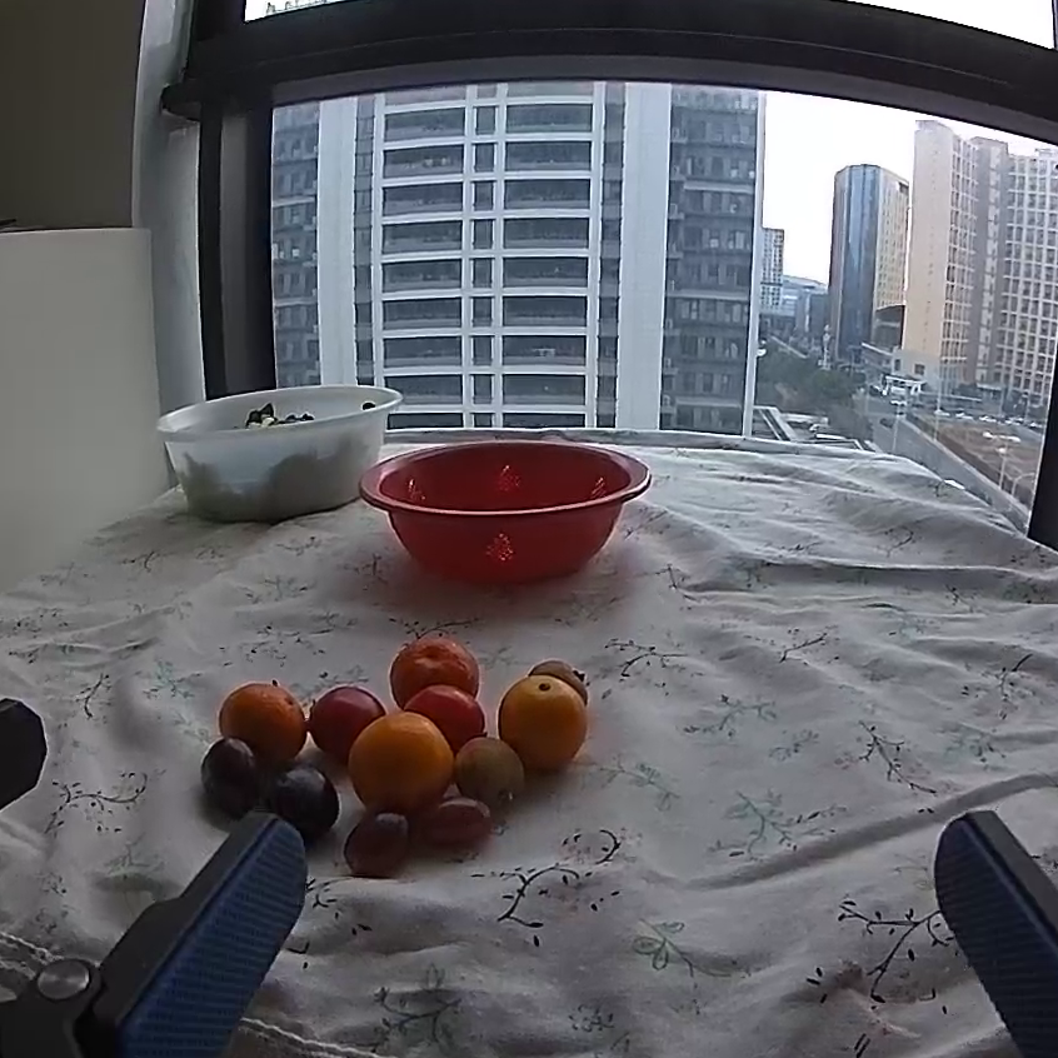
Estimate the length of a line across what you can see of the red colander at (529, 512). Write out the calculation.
Real size: about 13.8 cm
Endpoints: (385, 512), (618, 512)
Size in the image = 618 - 385 = 233 px
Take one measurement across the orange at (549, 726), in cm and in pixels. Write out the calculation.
Real size: about 3.6 cm
Endpoints: (512, 686), (575, 754)
Size in the image = sqrt((575 - 512)^2 + (754 - 686)^2) = 93 px
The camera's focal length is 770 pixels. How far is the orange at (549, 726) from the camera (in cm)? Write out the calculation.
Distance from the camera = focal length * real size / size in the image = 770 * 3.6 / 93 = 29.8 cm
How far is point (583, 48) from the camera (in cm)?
67.8
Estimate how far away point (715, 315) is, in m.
0.95
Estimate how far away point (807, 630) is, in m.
0.42
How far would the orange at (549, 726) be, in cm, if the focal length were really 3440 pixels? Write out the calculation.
Distance from the camera = focal length * real size / size in the image = 3440 * 3.6 / 93 = 133.2 cm
